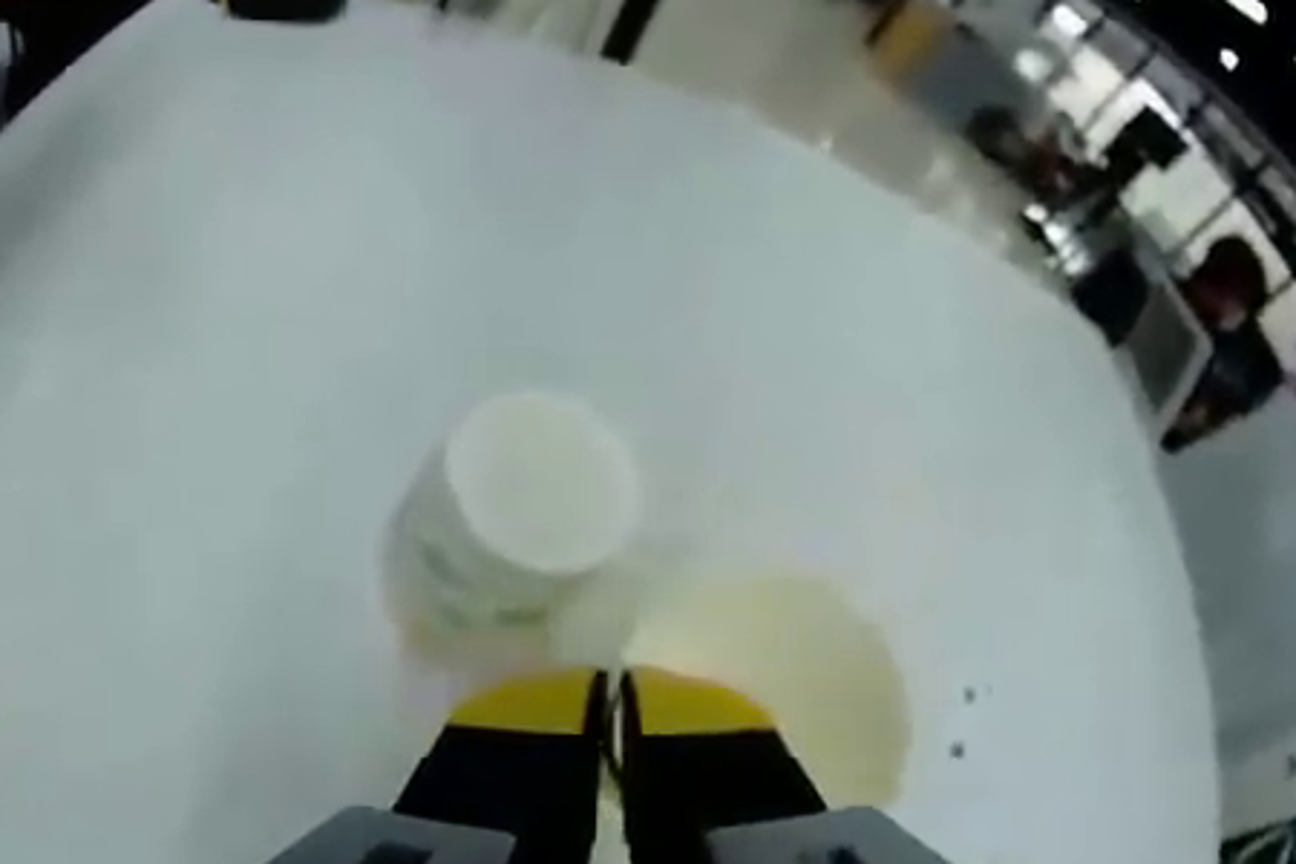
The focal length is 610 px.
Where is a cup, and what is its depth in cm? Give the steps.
Location: (525, 502)
Edge pixels: (435, 452), (571, 589)
Size in the image = √((571 − 435)² + (589 − 452)²) = 193 px
True size ≈ 4.5 cm
Distance from the camera = focal length × true size ÷ size in the image = 610 × 4.5 ÷ 193 = 14.2 cm
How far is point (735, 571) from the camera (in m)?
0.250
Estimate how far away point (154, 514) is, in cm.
16.7
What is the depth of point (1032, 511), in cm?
37.6
